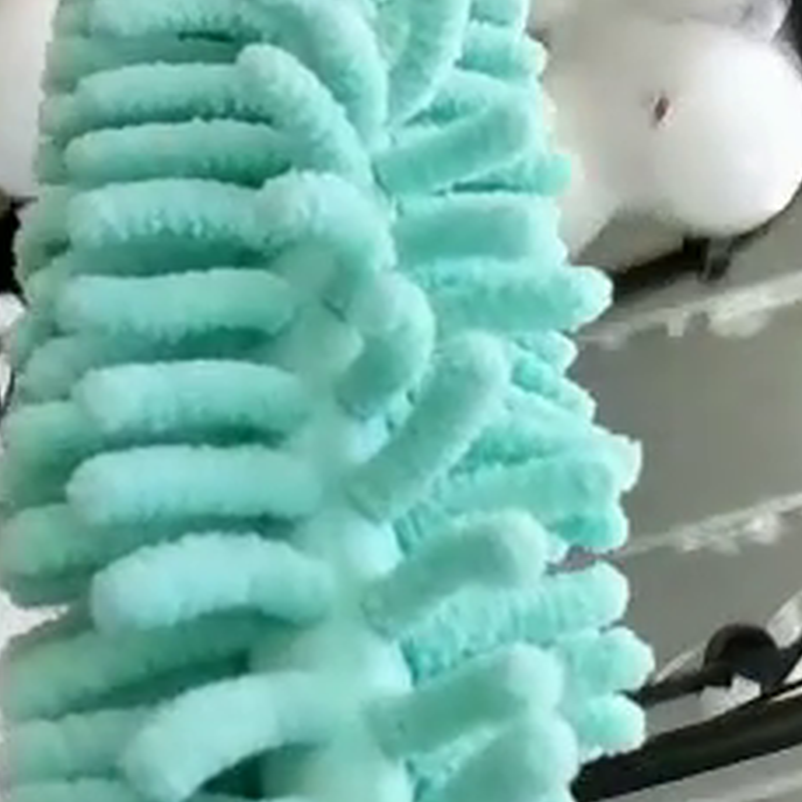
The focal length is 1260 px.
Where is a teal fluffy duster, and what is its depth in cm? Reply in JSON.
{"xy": [309, 485], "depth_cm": 10.6}
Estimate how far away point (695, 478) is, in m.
2.659
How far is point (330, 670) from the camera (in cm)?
10.2
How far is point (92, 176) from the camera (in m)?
0.114
